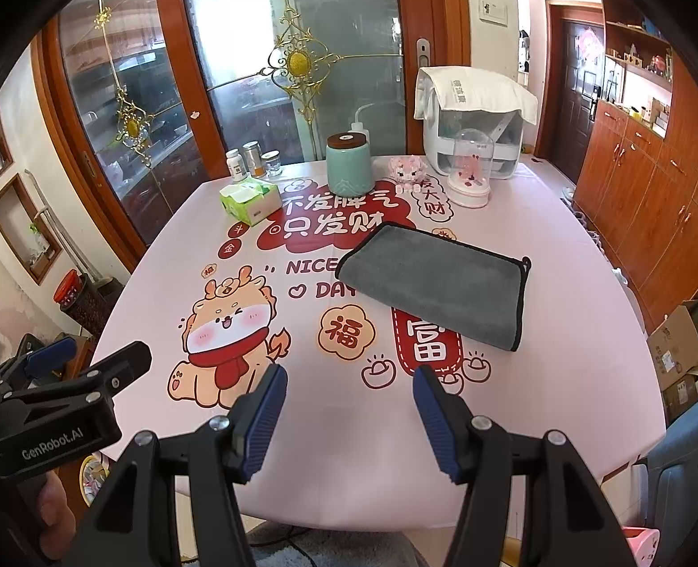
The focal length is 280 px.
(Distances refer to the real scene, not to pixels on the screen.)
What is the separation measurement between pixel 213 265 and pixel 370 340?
1.196ft

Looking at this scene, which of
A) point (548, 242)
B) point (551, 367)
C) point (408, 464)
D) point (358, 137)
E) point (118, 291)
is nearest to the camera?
point (408, 464)

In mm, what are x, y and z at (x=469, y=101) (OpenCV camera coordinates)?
(271, -419, 475)

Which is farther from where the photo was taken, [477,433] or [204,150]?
[204,150]

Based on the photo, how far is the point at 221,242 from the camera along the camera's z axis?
1.875 feet

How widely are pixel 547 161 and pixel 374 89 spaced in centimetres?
307.2

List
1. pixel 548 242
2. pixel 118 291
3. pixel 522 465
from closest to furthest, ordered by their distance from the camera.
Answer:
pixel 522 465 → pixel 548 242 → pixel 118 291

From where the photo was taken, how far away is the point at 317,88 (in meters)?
0.65

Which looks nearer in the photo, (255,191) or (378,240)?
(378,240)

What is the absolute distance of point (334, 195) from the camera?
0.64 metres

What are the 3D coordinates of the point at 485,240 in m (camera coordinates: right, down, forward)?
(0.268, -0.087, 0.485)

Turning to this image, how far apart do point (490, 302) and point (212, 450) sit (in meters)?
0.40

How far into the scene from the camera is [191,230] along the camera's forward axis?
2.077ft

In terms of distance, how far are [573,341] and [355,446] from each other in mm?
367

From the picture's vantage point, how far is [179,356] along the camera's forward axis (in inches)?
15.04

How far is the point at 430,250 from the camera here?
46.5 centimetres

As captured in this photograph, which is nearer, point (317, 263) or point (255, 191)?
point (317, 263)

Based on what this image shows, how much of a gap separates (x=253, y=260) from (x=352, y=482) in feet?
1.39

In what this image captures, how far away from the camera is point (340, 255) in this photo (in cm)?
49.3

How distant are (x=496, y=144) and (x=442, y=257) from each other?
39.3 cm

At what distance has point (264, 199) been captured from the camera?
0.58 meters

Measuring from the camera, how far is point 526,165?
233.4 cm

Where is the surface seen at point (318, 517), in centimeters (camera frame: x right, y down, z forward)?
(-3.5, 26.2, 22.2)
